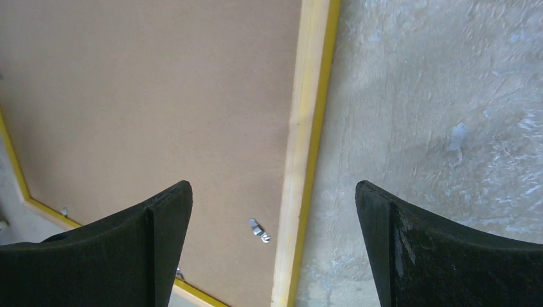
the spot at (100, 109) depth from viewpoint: 27.5 centimeters.
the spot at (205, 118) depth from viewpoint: 22.1 centimeters.
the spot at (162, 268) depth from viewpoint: 11.1 centimeters.
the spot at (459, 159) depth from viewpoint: 15.0 centimeters.
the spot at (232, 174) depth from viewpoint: 22.7 centimeters.
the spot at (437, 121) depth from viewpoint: 14.9 centimeters.
